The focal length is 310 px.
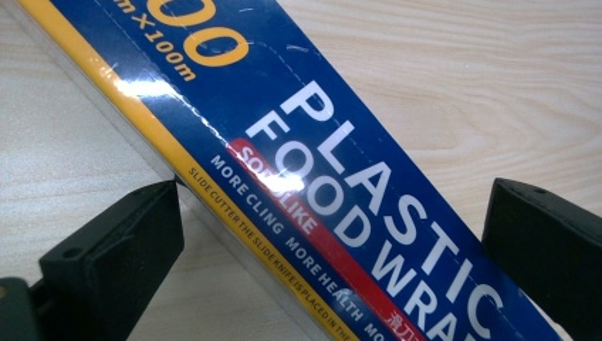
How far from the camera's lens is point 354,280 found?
0.247ft

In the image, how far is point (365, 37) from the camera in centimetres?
15.8

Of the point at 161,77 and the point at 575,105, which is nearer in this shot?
the point at 161,77

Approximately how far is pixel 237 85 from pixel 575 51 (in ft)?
0.840

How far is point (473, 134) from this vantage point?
170 mm

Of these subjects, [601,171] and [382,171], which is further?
[601,171]

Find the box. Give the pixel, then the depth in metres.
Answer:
(305, 142), 0.079 metres

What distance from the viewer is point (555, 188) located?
0.604 ft

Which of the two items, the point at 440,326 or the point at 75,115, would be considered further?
the point at 75,115

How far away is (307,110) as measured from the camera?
0.266 feet

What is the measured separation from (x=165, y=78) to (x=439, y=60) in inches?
6.02

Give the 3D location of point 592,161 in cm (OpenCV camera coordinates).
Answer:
(19.0, -0.6, 19.9)

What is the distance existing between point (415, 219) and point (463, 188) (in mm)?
94

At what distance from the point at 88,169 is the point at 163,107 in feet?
0.196

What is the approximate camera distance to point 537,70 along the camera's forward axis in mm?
197

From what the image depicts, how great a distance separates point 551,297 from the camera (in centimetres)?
6.9

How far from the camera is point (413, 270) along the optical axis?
81 mm

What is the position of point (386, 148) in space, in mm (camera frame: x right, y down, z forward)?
(24, -6, 87)
